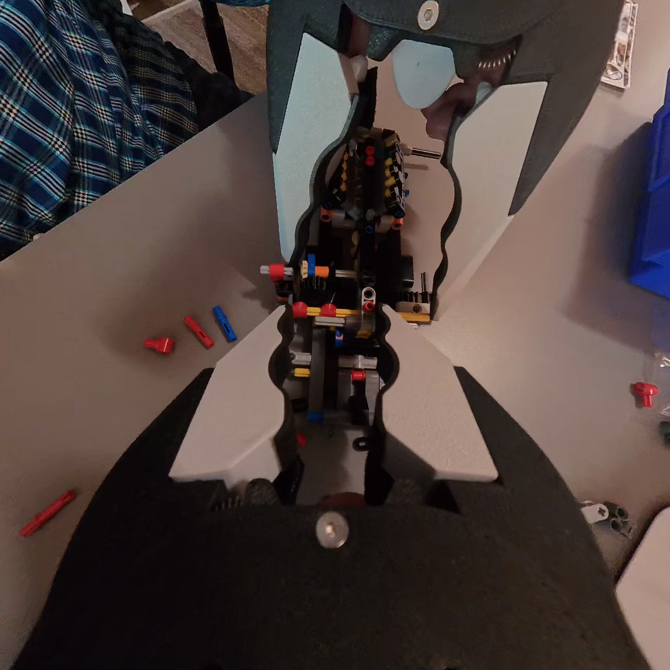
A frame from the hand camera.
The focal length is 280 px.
The camera sees the point at (92, 203) at a depth of 18.9 cm.
The camera is separated from the point at (374, 169) by 17.3 cm.
The camera sees the point at (499, 257) at a depth of 20.5 cm.
distance from the point at (444, 363) to the point at (374, 169) is roughly 13.7 cm
Seen from the camera, the point at (444, 363) lies at a depth of 9.5 cm.
The camera is separated from the point at (252, 50) by 132.4 cm.
Looking through the camera, the point at (54, 241) is about 17.9 cm away.
The camera's distance to the point at (393, 437) comes out to 7.0 cm.
